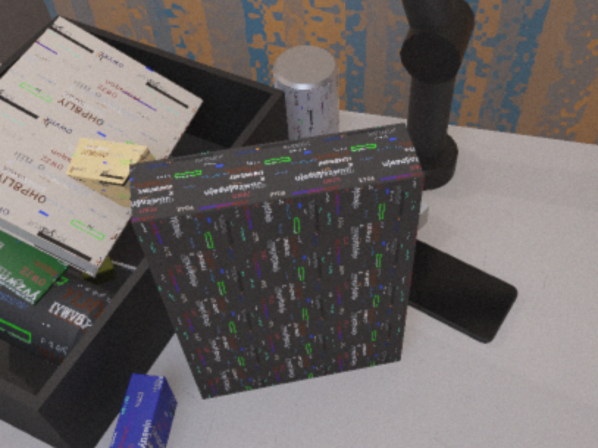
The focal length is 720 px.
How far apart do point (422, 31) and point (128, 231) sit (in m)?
0.382

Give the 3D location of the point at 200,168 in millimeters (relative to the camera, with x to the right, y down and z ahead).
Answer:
(-67, -38, 500)

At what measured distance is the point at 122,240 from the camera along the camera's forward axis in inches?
31.59

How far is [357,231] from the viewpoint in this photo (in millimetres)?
522

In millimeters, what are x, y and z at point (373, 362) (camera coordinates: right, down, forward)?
(73, 135, 695)

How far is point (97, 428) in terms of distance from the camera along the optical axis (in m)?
0.663

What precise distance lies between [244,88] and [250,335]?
0.300 m

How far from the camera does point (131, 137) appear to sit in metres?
0.738

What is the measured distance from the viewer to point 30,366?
724mm

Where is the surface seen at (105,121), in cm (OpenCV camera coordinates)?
(-19.2, -10.2, 73.5)

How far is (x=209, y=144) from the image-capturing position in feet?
2.939

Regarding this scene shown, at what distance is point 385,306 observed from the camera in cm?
61.4

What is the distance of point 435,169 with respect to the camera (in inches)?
31.90

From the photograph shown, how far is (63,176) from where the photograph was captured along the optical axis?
2.240 ft
